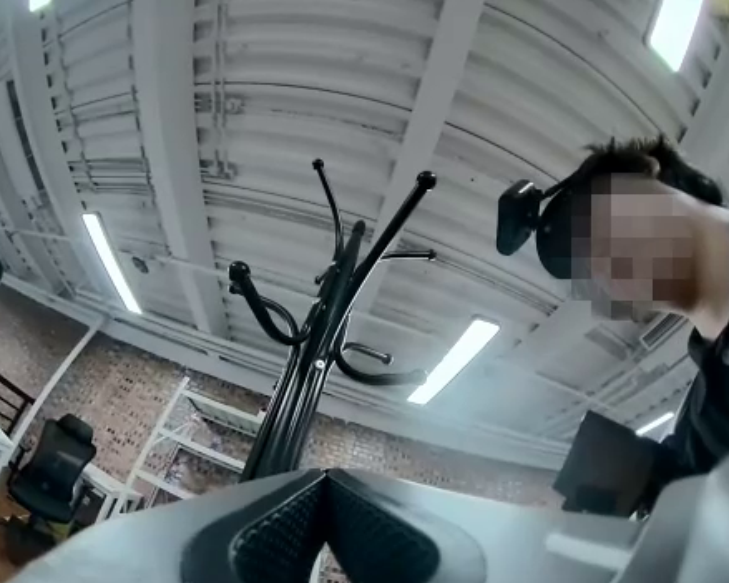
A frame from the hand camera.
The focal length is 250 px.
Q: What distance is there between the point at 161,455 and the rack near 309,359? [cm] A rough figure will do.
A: approx. 306 cm
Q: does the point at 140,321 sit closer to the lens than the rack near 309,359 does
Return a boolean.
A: false
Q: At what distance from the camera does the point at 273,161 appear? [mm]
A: approx. 1691 mm
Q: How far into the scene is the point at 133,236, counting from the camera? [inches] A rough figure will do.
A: approx. 85 in
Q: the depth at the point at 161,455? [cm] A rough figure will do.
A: approx. 176 cm
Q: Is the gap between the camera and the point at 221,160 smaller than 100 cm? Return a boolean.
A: false
